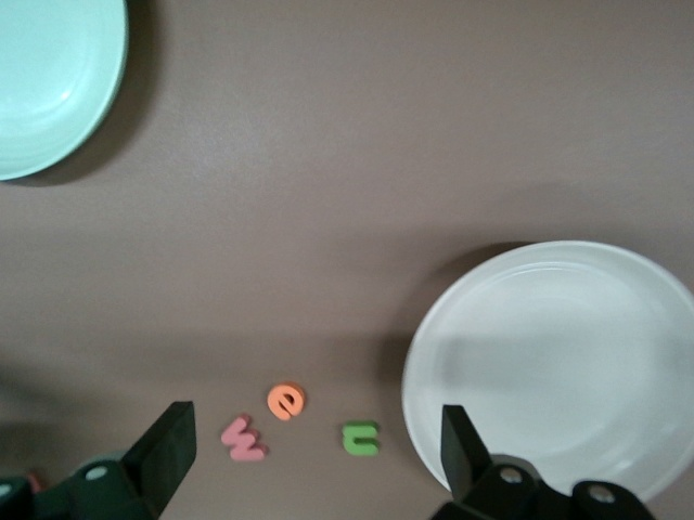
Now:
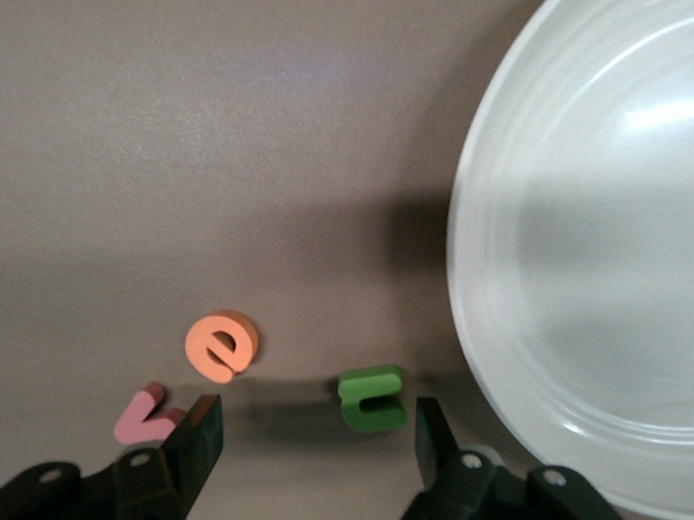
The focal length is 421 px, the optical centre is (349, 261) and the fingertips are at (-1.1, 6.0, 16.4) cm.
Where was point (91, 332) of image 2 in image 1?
[217, 383]
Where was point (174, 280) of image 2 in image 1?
[266, 363]
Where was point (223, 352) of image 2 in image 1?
[287, 404]
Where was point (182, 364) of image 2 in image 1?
[263, 407]
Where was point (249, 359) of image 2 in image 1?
[300, 409]
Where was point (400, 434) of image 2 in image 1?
[373, 458]
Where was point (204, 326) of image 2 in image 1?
[279, 390]
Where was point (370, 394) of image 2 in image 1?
[359, 435]
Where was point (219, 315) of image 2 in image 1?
[287, 385]
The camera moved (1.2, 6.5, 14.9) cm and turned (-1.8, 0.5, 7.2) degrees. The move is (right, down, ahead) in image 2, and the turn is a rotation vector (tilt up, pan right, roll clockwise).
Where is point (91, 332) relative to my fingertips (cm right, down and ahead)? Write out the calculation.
In image 1: (217, 383)
Lens distortion: small
With the camera's turn undone = (217, 383) rotated by (1.8, -0.5, -7.2) degrees = (230, 385)
Shift in x = 230 − 91 = 139 px
Pixels from centre = 230 − 349 = -119 px
Depth = (focal length × move right − pixels from centre × move ahead) ÷ shift = (421 × 1.2 − (-119) × 14.9) ÷ 139 = (505.2 − (-1773.1)) ÷ 139 = 2278.3 ÷ 139 = 16.4 cm
Right of the camera ≈ -10.2 cm
Down from the camera ≈ 2.8 cm
From the fingertips = (right, down, depth) − fingertips = (-10.2, 2.8, 16.4) − (-1.1, 6.0, 16.4) = (-9.1, -3.2, 0.0) cm
Between the fingers? no
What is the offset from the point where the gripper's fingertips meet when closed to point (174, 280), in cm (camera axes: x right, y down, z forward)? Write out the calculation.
In image 1: (266, 363)
Lens distortion: small
With the camera's turn undone = (266, 363) rotated by (1.8, -0.5, -7.2) degrees = (275, 359)
Shift in x = 275 − 174 = 101 px
Pixels from centre = 275 − 349 = -74 px
Depth = (focal length × move right − pixels from centre × move ahead) ÷ shift = (421 × 1.2 − (-74) × 14.9) ÷ 101 = (505.2 − (-1102.6)) ÷ 101 = 1607.8 ÷ 101 = 15.9 cm
Right of the camera = (x − centre x) × depth ÷ focal length = (174 − 349) × 15.9 ÷ 421 = -6.6 cm
Down from the camera = (y − centre y) × depth ÷ focal length = (280 − 261) × 15.9 ÷ 421 = 0.7 cm
From the fingertips = (right, down, depth) − fingertips = (-6.6, 0.7, 15.9) − (-1.1, 6.0, 16.4) = (-5.5, -5.3, -0.5) cm
Between the fingers? no
